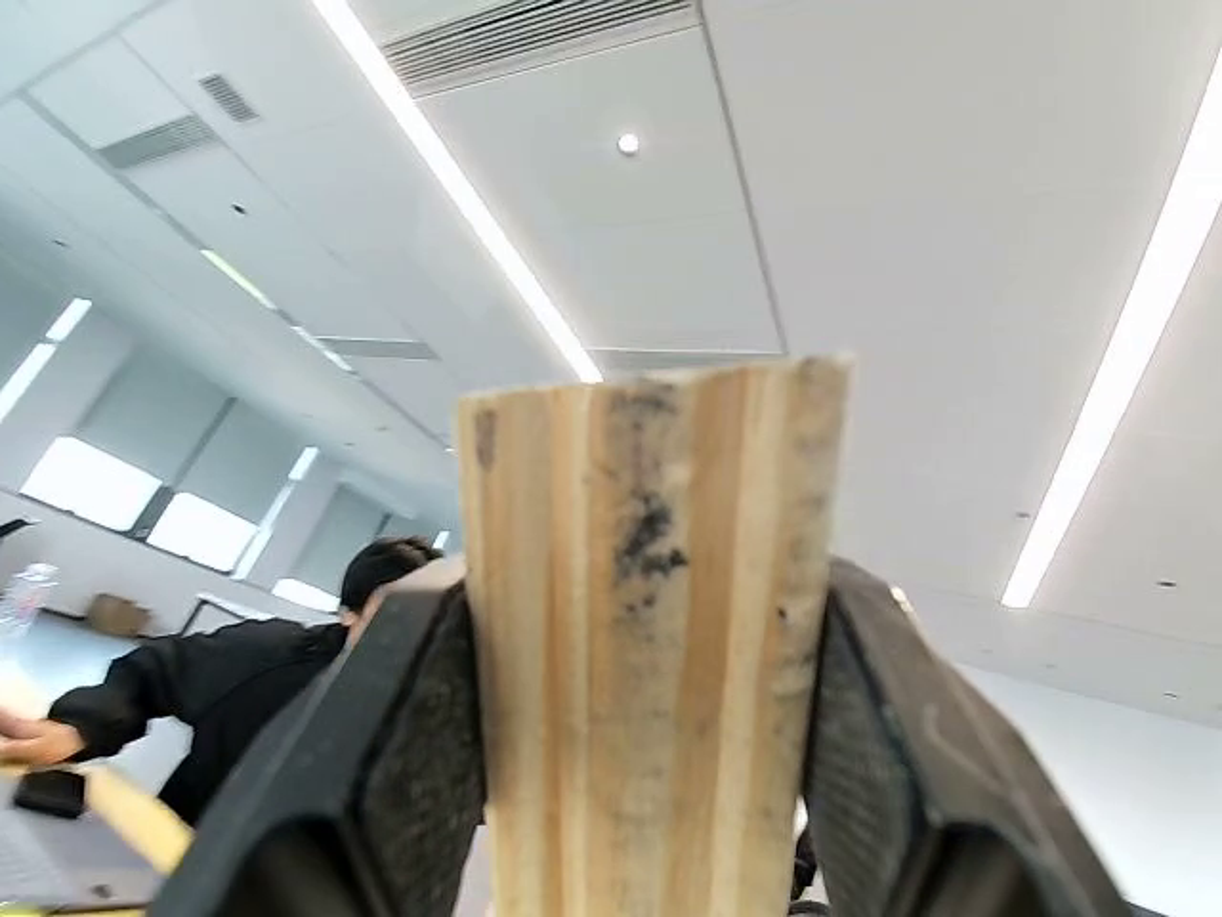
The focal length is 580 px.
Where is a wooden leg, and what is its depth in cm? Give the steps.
Location: (652, 514)
Edge pixels: (478, 638), (816, 638)
Size in pixels = 816 - 478 = 338 px
Physical size ≈ 4.2 cm
Depth = focal length · physical size / size in pixels = 580 · 4.2 / 338 = 7.2 cm
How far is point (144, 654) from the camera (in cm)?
94.8
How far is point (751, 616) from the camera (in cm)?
7.0
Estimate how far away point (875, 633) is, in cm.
6.7
